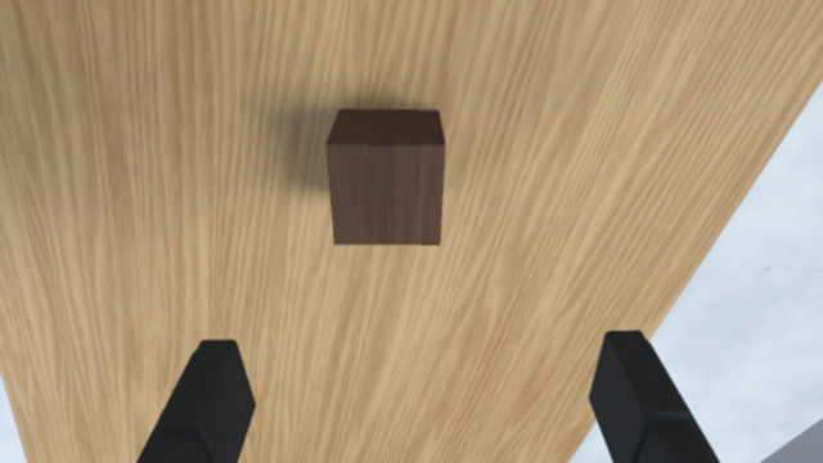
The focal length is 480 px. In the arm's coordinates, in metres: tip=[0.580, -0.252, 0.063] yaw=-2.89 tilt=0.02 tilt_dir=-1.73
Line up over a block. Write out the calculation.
Block: pixel (386, 176)
Where the gripper would land: (414, 195)
Offset right in the picture ≈ -0.010 m
Offset up in the picture ≈ 0.009 m
Picture right, in the arm's axes = (cos(yaw), sin(yaw)) = (cos(-2.89), sin(-2.89)) = (-0.969, -0.249)
Picture up, in the arm's axes = (-sin(yaw), cos(yaw)) = (0.249, -0.969)
Move = offset right × picture right + offset up × picture up = -0.010 × (-0.969, -0.249) + 0.009 × (0.249, -0.969) = (0.012, -0.006) m
Goal = tip + move = (0.580, -0.252) + (0.012, -0.006) = (0.592, -0.258) m
Distance to move = √(0.012² + (-0.006)²) = 0.013 m
Already lined up (within 0.02 m)? 0.013 < 0.02, so yes
